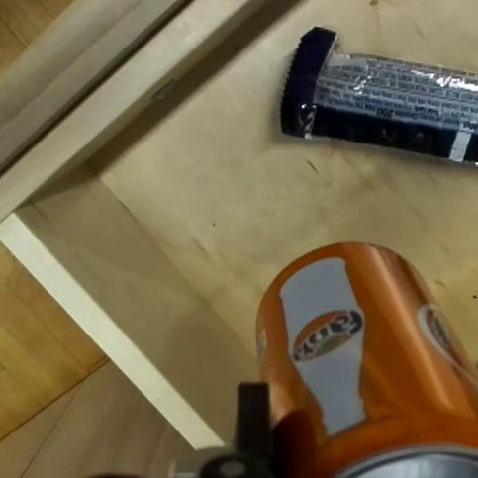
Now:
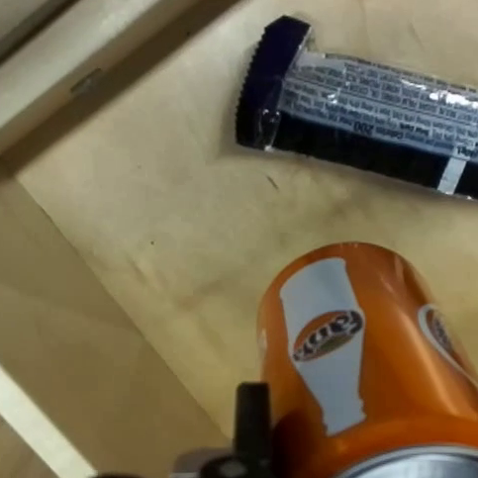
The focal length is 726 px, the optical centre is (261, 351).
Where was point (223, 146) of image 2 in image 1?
[269, 138]
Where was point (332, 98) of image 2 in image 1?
[357, 90]
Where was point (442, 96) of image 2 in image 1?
[448, 81]
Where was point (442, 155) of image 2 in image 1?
[451, 130]
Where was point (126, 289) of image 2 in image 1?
[192, 265]
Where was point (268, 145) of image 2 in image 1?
[307, 133]
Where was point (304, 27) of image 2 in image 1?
[332, 34]
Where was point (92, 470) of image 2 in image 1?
[182, 402]
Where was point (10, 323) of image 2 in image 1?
[110, 286]
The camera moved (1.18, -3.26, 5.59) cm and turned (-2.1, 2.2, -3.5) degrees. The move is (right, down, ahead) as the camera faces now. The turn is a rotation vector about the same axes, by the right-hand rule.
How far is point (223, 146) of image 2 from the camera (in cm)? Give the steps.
In image 1: (269, 138)
Lens distortion: small
With the camera's turn undone = (269, 138) rotated by (2.1, -2.2, 3.5) degrees = (255, 109)
Shift in y = 109 − 146 = -37 px
Pixels from centre = 109 − 351 = -242 px
Depth = (focal length × move down − pixels from centre × move ahead) / shift = (726 × (-3.26) − (-242) × 5.59) / (-37) = (-2366.76 − (-1352.78)) / (-37) = -1013.98 / (-37) = 27.4 cm
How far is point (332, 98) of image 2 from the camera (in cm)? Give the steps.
In image 1: (357, 90)
Lens distortion: small
With the camera's turn undone = (357, 90) rotated by (2.1, -2.2, 3.5) degrees = (347, 66)
Shift in y = 66 − 98 = -32 px
Pixels from centre = 66 − 351 = -285 px
Depth = (focal length × move down − pixels from centre × move ahead) / shift = (726 × (-3.26) − (-285) × 5.59) / (-32) = (-2366.76 − (-1593.15)) / (-32) = -773.61 / (-32) = 24.2 cm
